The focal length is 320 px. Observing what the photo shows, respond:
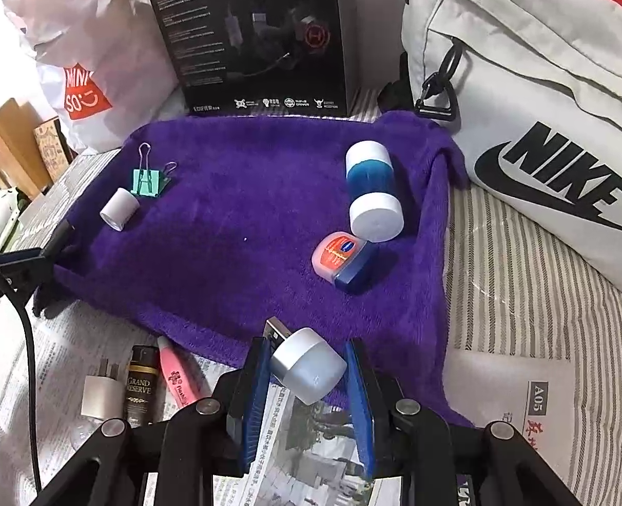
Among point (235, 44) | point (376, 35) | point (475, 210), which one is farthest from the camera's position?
point (376, 35)

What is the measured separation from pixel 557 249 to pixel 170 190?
35.7 cm

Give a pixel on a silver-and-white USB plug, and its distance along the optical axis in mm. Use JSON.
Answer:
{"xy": [309, 372], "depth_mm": 108}

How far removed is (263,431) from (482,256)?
0.19 metres

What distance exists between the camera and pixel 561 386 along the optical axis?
13.3cm

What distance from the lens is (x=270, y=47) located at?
27.8cm

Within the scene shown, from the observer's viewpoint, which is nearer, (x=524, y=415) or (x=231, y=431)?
(x=231, y=431)

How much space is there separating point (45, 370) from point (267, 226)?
0.24 m

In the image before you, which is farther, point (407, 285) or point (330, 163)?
point (330, 163)

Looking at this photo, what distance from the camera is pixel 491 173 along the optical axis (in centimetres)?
21.2

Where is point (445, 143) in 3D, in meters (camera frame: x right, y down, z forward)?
(0.102, -0.085, 0.216)

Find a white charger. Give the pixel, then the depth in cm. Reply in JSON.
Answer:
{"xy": [99, 395], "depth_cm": 15.2}

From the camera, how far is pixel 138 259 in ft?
0.79

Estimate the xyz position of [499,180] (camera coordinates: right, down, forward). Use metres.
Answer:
(0.146, -0.058, 0.210)

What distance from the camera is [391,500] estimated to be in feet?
0.41

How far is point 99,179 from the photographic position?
0.914 feet

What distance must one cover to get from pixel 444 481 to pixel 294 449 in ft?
0.42

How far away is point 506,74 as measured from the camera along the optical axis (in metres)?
0.16

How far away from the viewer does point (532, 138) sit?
0.539ft
